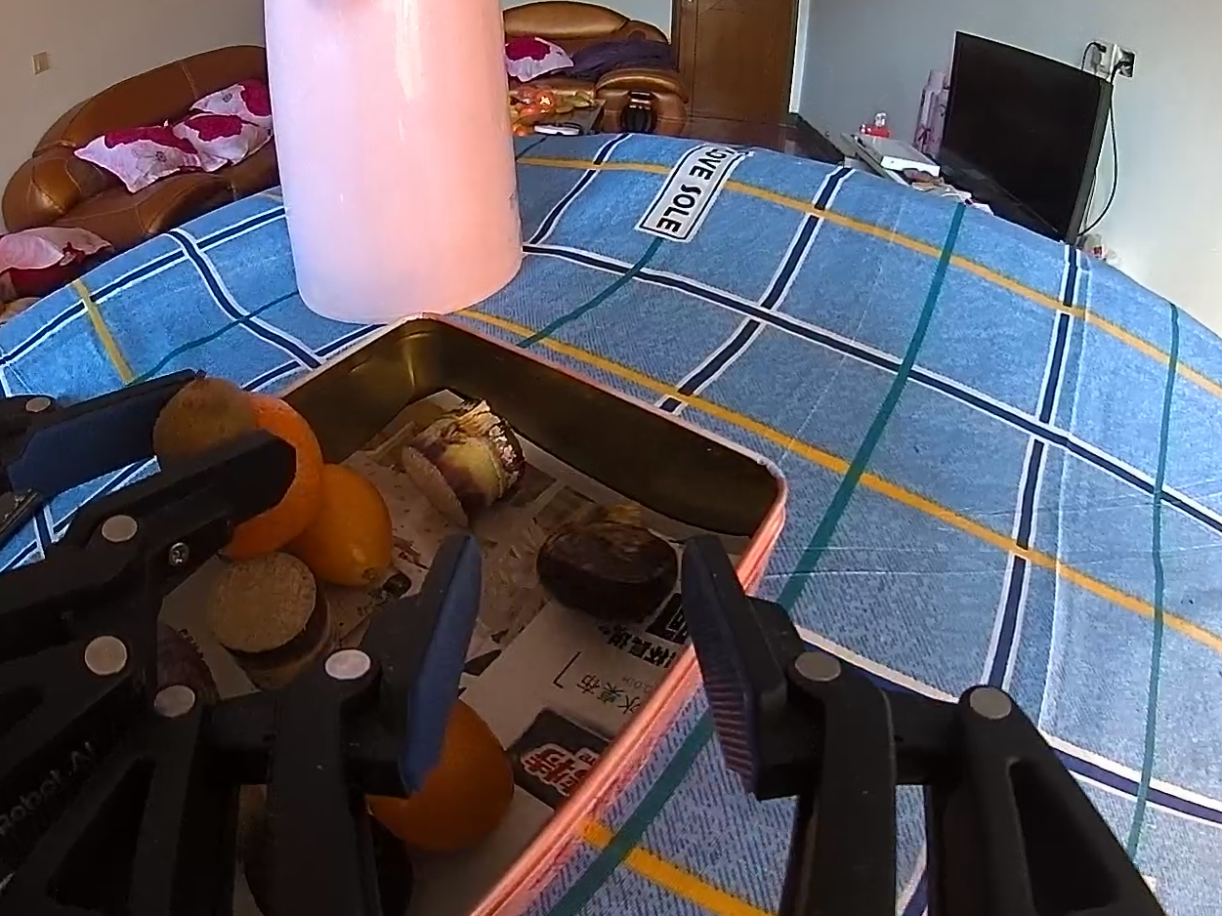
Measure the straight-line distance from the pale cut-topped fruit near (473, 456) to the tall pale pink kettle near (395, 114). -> About 6.7 in.
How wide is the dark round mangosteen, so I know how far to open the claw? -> About 1.4 in.
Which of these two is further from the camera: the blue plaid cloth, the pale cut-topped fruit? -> The blue plaid cloth.
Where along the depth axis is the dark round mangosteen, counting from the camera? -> About 6.2 in.
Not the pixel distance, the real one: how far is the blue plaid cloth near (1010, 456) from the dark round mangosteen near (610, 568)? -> About 7.6 in.
